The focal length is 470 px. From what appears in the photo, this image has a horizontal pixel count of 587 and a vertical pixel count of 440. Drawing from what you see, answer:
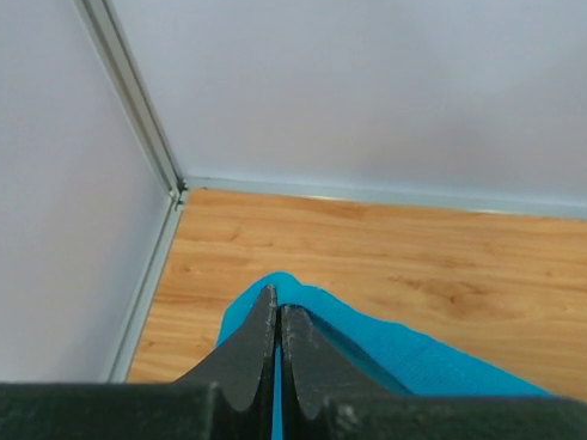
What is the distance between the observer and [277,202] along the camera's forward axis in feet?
2.50

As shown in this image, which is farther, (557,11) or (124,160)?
(124,160)

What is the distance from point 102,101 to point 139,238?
0.22m

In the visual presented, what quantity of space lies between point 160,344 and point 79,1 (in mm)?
439

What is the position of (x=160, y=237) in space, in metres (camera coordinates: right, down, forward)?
(-0.217, 0.029, 0.758)

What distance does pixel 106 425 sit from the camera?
0.03 m

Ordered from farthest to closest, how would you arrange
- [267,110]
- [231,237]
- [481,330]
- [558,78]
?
1. [231,237]
2. [267,110]
3. [481,330]
4. [558,78]

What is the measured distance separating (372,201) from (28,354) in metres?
0.52

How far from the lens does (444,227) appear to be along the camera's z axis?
0.71 metres

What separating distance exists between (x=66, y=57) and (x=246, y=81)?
221mm

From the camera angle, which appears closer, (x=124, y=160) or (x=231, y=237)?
(x=124, y=160)

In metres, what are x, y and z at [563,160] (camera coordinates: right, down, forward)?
(0.374, -0.082, 0.652)

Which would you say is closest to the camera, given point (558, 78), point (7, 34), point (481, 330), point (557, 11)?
point (7, 34)

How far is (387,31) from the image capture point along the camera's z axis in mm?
538

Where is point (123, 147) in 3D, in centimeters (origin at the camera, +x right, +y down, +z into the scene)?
(-24.1, -10.3, 66.0)

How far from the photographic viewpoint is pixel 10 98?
1.468ft

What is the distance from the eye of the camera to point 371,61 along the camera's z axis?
0.57m

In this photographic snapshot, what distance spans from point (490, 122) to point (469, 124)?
2.7 cm

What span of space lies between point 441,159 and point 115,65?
0.47 m

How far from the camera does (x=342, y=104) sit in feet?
2.08

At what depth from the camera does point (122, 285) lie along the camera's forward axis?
68.7 centimetres

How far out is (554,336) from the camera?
60.4cm

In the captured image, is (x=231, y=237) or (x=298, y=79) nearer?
(x=298, y=79)
